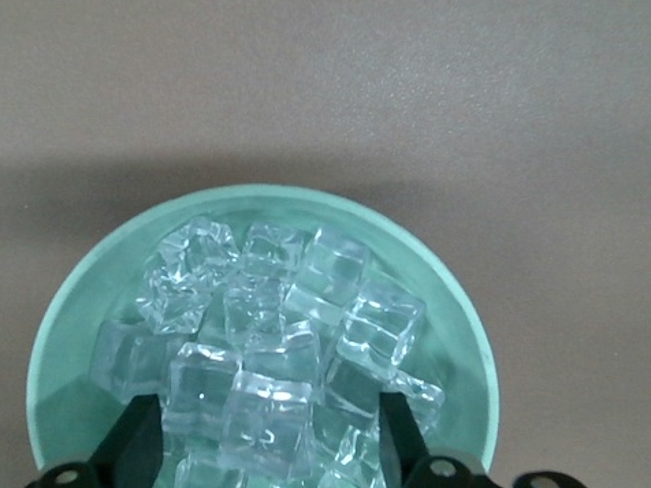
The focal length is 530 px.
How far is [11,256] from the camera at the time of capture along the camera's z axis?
0.637ft

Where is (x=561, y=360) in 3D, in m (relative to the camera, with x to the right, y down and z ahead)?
(0.091, 0.045, 0.210)

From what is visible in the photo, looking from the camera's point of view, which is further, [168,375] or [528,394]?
[528,394]

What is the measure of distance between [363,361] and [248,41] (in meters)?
0.118

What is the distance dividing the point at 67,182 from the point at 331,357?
0.376 feet

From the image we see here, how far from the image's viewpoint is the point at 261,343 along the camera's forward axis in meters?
0.178

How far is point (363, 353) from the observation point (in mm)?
179

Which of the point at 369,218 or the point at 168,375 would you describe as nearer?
the point at 369,218

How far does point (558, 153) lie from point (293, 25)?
0.349 ft

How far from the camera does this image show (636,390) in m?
0.213

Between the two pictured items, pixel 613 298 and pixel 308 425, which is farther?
pixel 613 298

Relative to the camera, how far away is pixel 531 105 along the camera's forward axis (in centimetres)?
19.1

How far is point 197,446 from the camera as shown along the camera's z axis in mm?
184

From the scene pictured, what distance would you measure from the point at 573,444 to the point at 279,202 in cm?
16.0

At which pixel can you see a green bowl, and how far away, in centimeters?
(55, 357), 15.3 centimeters

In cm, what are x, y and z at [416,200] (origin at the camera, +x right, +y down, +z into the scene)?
(3.3, -1.6, 19.6)

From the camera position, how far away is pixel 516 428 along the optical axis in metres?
0.215

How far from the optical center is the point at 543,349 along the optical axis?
20.9cm
